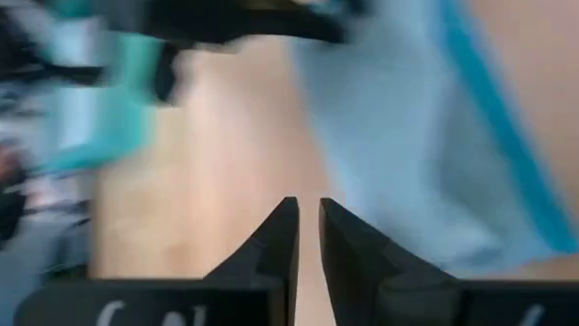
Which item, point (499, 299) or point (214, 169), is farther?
point (214, 169)

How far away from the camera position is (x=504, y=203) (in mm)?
144

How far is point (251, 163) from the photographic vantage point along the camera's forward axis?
0.27 m

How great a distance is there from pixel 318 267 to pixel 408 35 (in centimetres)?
15.1

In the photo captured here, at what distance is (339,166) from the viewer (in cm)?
20.7

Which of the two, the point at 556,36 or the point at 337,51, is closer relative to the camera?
the point at 556,36

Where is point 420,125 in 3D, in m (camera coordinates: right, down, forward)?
(0.070, -0.020, 0.174)

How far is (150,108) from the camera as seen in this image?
0.39m

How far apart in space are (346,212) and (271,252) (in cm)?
3.2

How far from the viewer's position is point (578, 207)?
0.422 feet

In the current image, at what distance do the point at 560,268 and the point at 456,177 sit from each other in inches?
2.07

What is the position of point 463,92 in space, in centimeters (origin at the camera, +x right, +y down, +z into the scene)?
(8.7, -3.5, 16.2)

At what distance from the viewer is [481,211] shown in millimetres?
150

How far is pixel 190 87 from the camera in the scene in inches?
13.87

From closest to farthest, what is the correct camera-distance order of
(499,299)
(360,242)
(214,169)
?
1. (499,299)
2. (360,242)
3. (214,169)

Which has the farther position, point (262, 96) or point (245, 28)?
point (262, 96)

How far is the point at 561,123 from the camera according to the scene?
0.14m

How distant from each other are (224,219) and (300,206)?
0.291 ft

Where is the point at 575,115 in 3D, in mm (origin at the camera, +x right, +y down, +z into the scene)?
(117, -19, 133)

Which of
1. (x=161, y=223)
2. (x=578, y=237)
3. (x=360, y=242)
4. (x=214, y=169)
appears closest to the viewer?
(x=360, y=242)

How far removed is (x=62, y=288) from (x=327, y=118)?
0.20 m

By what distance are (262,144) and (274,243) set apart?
0.630ft

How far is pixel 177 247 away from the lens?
32.9 centimetres
